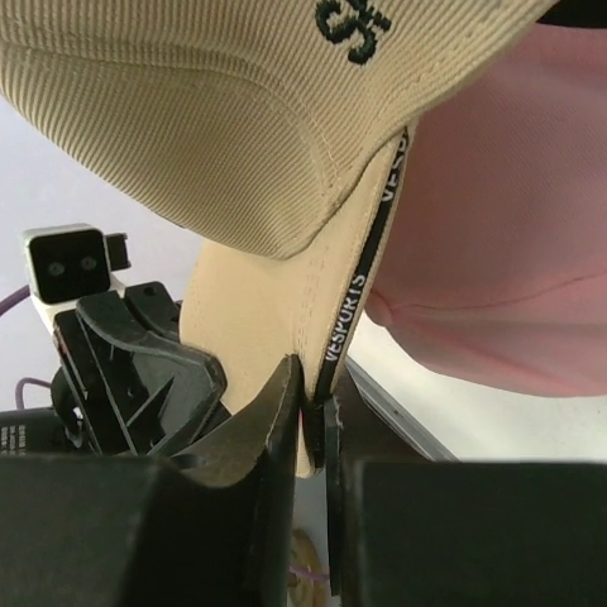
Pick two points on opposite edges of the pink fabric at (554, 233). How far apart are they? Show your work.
Actual size ≈ 12.8 cm
Endpoints: (554, 27), (554, 395)
Apparent size = 395 - 27 = 368 px
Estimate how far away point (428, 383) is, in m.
0.563
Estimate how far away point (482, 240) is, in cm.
15.4
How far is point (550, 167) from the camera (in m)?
0.140
